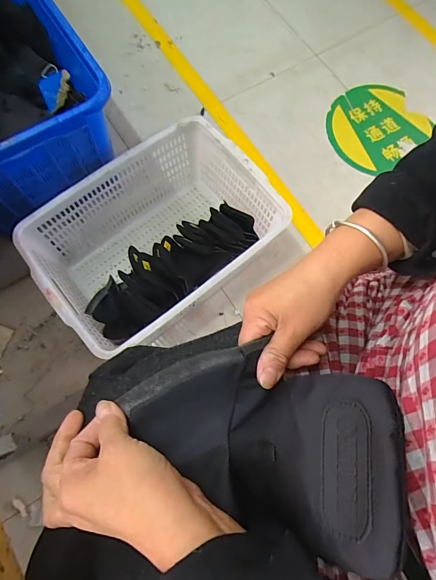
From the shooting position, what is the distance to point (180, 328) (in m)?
1.043

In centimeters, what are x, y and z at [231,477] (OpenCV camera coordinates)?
(1.0, 14.6, 27.7)

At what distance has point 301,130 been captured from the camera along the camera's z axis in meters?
1.256

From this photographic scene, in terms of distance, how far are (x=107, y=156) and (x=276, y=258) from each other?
56.9 centimetres

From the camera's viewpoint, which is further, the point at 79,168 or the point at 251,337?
the point at 79,168

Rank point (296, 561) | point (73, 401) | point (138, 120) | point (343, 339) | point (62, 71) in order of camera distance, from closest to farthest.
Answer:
1. point (296, 561)
2. point (343, 339)
3. point (73, 401)
4. point (62, 71)
5. point (138, 120)

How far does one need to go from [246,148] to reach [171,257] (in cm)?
53.3

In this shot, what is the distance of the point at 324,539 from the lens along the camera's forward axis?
0.660 ft

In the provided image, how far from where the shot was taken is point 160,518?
21.1 cm

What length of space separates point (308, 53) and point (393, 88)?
34.4cm

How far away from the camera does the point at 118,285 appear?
97.8cm

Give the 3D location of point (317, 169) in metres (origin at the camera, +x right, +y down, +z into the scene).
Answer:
(0.331, -0.404, 1.186)

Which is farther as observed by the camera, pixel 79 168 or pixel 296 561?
pixel 79 168

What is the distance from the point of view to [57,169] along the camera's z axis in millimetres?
917

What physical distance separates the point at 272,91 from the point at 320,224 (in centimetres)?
55.7

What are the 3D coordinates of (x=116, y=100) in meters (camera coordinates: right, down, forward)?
(-0.351, -0.657, 1.232)

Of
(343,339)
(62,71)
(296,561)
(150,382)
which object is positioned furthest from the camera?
(62,71)

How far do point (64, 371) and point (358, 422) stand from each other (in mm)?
945

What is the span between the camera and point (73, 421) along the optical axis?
1.020 ft

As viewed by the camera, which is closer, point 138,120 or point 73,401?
point 73,401

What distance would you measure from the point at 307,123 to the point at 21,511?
1454mm

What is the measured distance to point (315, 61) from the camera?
1.338 metres

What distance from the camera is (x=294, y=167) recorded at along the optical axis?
3.892 feet
